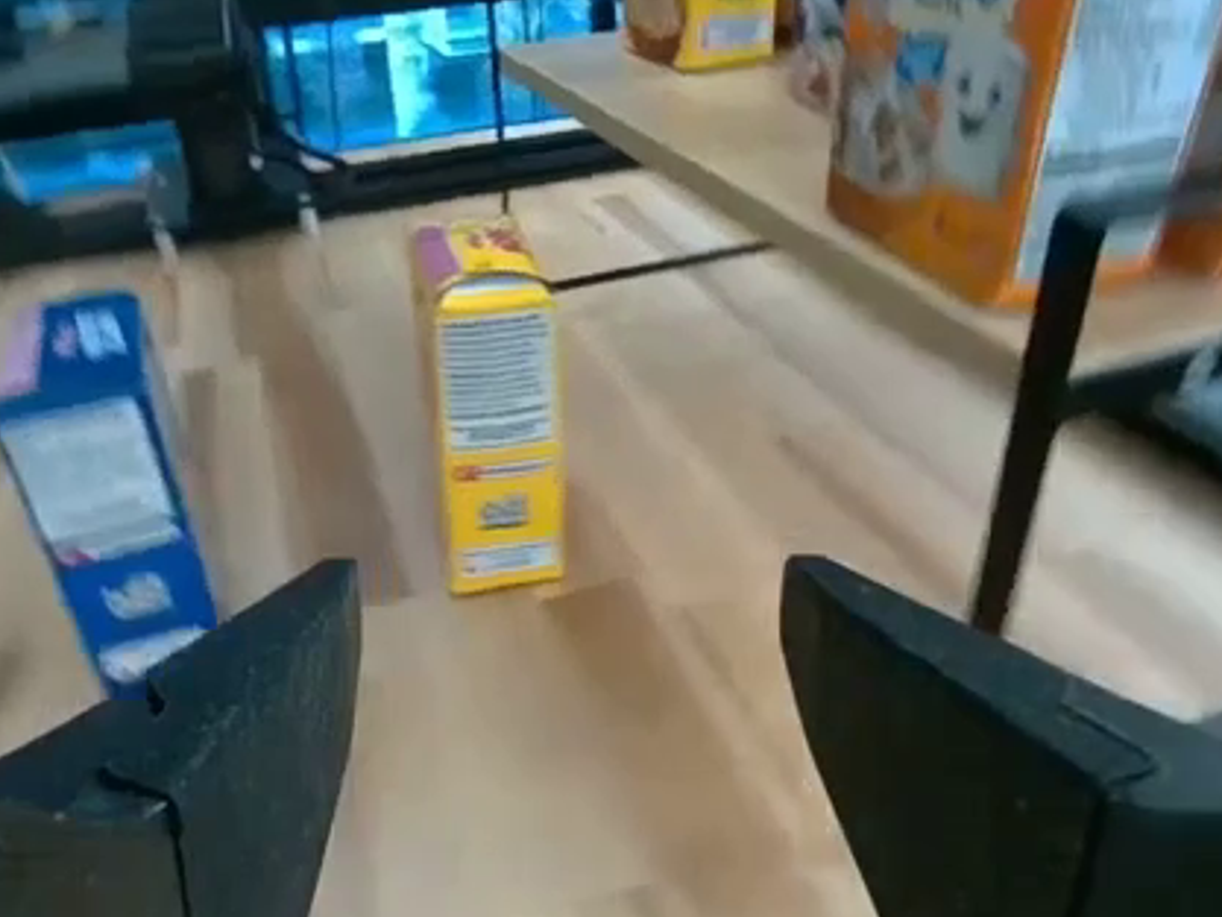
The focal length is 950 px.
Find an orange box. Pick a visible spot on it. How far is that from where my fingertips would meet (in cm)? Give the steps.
Where the fingertips would meet: at (585, 593), depth ≈ 10.9 cm
Orange box: at (1038, 10), depth ≈ 17.9 cm
Forward = object depth - fingertip depth = 17.9 - 10.9 = 7.0 cm
Right of the fingertips ≈ 9.3 cm
Down from the fingertips ≈ -9.9 cm
Total distance = √(forward² + right² + down²) = √(7.0² + 9.3² + (-9.9)²) = 15.3 cm
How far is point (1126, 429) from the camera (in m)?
0.418
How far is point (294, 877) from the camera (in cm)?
8.2
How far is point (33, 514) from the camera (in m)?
0.276
